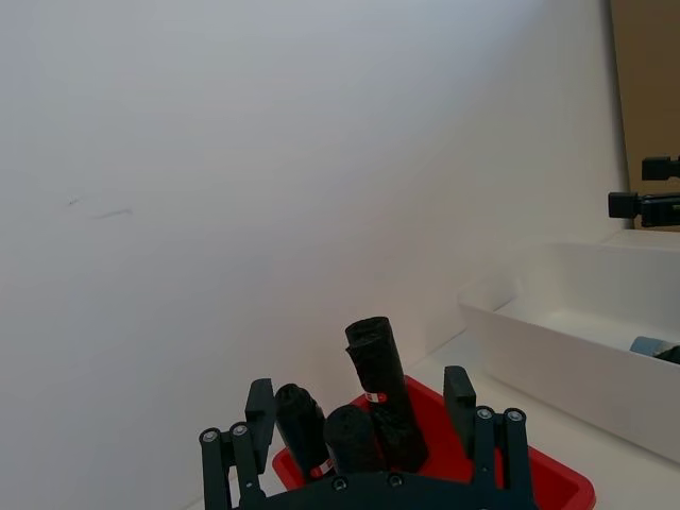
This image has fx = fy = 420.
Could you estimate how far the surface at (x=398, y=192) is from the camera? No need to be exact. About 59 centimeters.
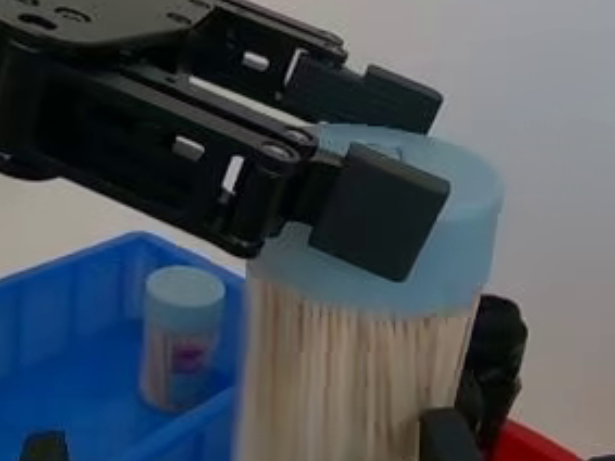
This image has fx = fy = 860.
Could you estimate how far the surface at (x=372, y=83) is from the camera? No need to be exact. About 20 centimeters.
